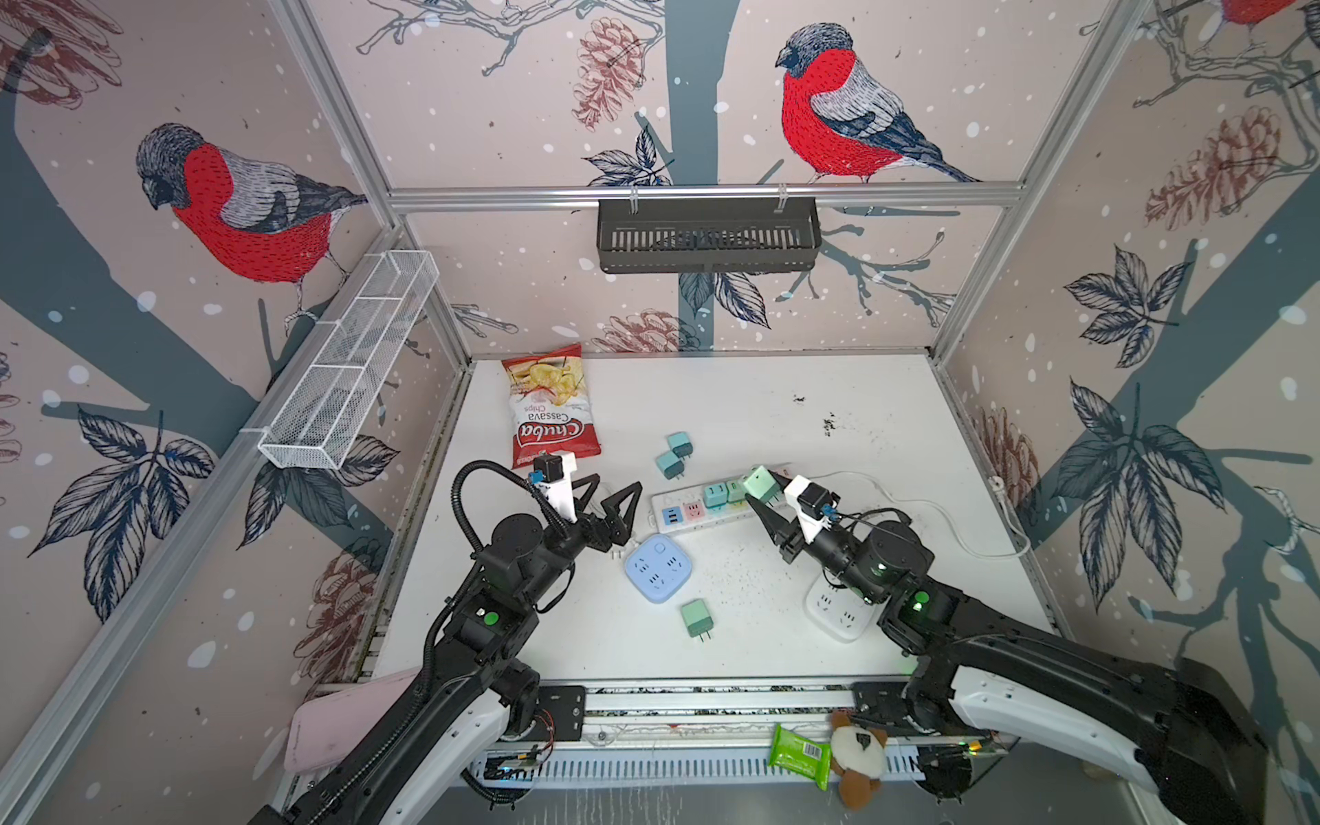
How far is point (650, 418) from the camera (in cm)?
111.1
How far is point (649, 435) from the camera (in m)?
1.075
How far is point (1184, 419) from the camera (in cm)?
64.2
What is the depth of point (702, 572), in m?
0.889
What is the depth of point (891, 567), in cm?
54.1
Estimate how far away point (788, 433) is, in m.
1.079
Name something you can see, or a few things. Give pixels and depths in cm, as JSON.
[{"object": "blue cube power socket", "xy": [656, 564], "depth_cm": 87.7}, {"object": "green plug adapter", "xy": [700, 623], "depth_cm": 81.5}, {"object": "teal plug adapter", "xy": [680, 441], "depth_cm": 104.5}]
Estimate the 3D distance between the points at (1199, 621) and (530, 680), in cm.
86.8
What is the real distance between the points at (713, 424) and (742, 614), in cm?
39.6
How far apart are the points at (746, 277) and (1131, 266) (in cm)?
64.6
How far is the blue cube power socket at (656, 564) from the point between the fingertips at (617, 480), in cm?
21.9
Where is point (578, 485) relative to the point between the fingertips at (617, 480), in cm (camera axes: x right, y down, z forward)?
-5.9, 0.7, 0.1
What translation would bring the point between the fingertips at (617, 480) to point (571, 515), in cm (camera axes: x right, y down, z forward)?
-5.0, 3.0, -8.8
